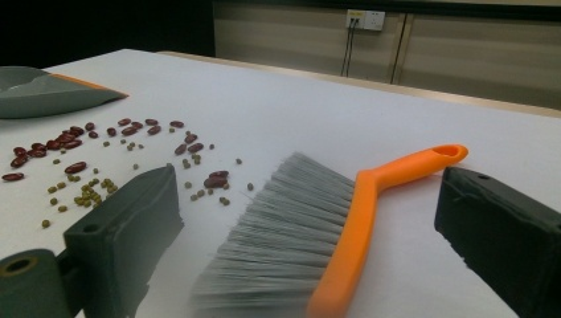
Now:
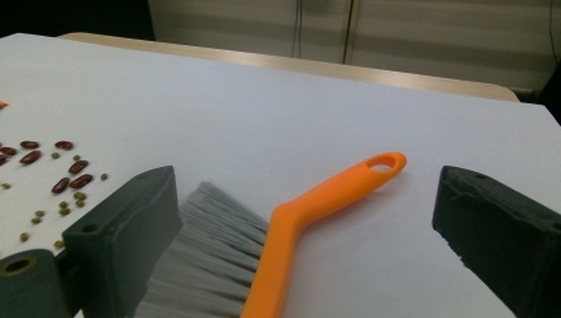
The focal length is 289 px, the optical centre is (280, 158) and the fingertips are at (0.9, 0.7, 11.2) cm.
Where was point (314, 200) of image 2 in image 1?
[390, 170]
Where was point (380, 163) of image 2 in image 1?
[445, 151]
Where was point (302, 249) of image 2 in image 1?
[380, 207]
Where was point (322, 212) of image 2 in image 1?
[396, 181]
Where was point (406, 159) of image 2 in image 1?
[468, 151]
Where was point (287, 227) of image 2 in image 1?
[371, 185]
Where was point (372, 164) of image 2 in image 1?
[438, 151]
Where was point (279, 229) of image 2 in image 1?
[365, 185]
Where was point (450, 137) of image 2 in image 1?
[506, 142]
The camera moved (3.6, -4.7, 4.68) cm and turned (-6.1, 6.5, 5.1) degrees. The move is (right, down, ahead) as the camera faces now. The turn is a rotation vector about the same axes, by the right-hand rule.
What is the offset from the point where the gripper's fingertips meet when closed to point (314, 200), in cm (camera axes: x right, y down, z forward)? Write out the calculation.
Same point in image 1: (390, 170)
Lens distortion: small
With the camera's turn undone = (390, 170) rotated by (6.1, -6.5, -5.1) degrees = (353, 131)
Shift in y = 131 - 200 = -69 px
Pixels from centre = 131 - 158 = -27 px
Depth = (focal length * move down - pixels from centre * move ahead) / shift = (289 * (-4.7) - (-27) * 4.68) / (-69) = (-1358.3 - (-126.36)) / (-69) = -1231.94 / (-69) = 17.9 cm
Right of the camera = (x - centre x) * depth / focal length = (314 - 280) * 17.9 / 289 = 2.1 cm
Down from the camera = (y - centre y) * depth / focal length = (200 - 158) * 17.9 / 289 = 2.6 cm
Offset = (right, down, depth) - fingertips = (2.1, 2.6, 17.9) - (0.9, 0.7, 11.2) = (1.2, 1.9, 6.7) cm
If I closed now, would that point be between the fingertips? no
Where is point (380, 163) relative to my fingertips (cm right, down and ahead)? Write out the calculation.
Same point in image 1: (445, 151)
Lens distortion: small
With the camera's turn undone = (445, 151) rotated by (6.1, -6.5, -5.1) degrees = (403, 109)
Shift in y = 109 - 163 = -54 px
Pixels from centre = 109 - 158 = -49 px
Depth = (focal length * move down - pixels from centre * move ahead) / shift = (289 * (-4.7) - (-49) * 4.68) / (-54) = (-1358.3 - (-229.32)) / (-54) = -1128.98 / (-54) = 20.9 cm
Right of the camera = (x - centre x) * depth / focal length = (380 - 280) * 20.9 / 289 = 7.2 cm
Down from the camera = (y - centre y) * depth / focal length = (163 - 158) * 20.9 / 289 = 0.4 cm
Offset = (right, down, depth) - fingertips = (7.2, 0.4, 20.9) - (0.9, 0.7, 11.2) = (6.3, -0.3, 9.7) cm
If I closed now, would that point be between the fingertips? no
